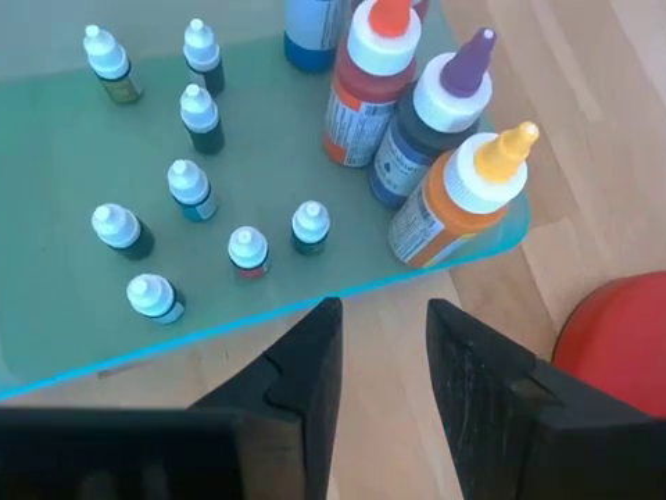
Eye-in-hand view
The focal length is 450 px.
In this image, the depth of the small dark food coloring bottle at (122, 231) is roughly eight inches.
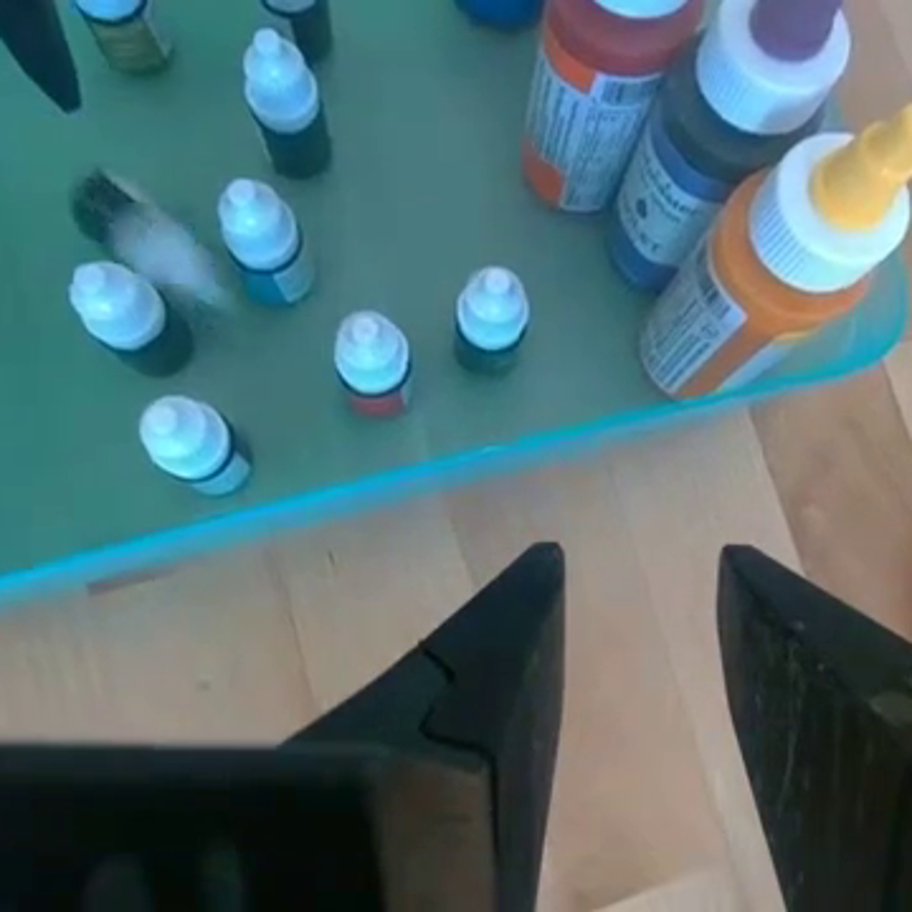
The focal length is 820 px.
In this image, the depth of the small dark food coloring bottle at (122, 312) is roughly seven inches.
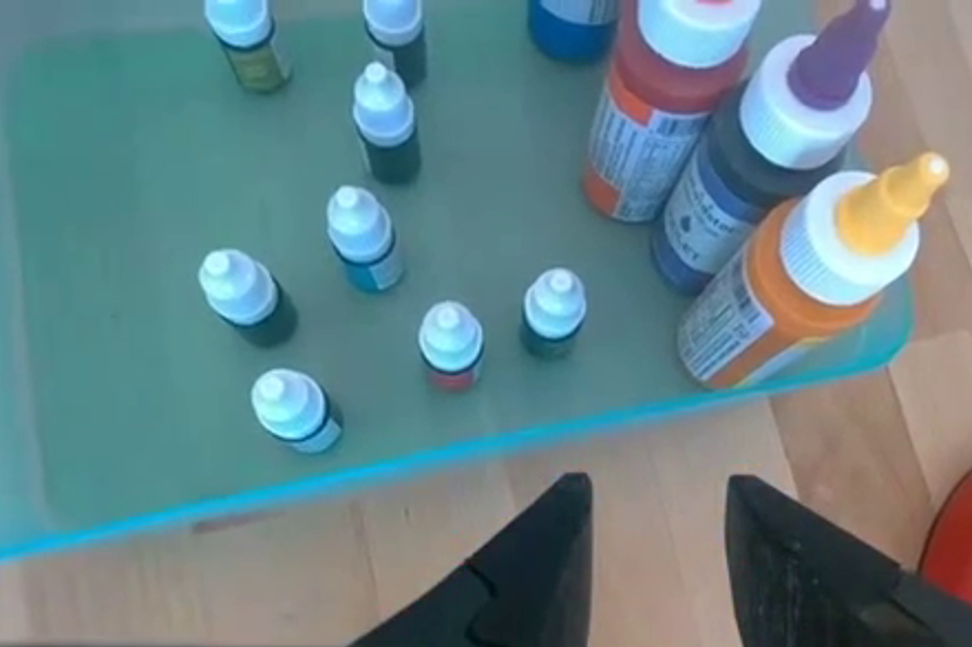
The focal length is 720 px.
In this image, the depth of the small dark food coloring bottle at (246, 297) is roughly eight inches.
